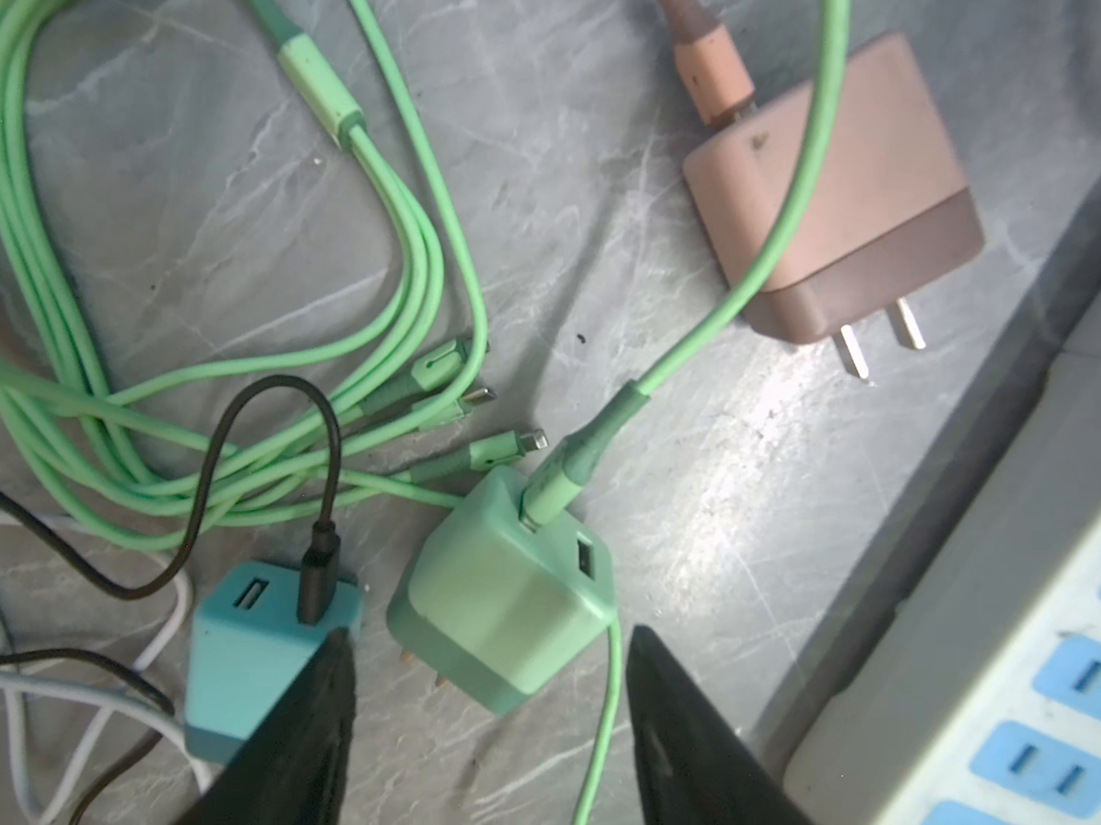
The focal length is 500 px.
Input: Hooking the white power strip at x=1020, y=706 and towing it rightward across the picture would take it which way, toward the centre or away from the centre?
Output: away from the centre
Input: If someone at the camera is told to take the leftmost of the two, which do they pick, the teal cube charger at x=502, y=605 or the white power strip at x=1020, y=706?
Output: the teal cube charger
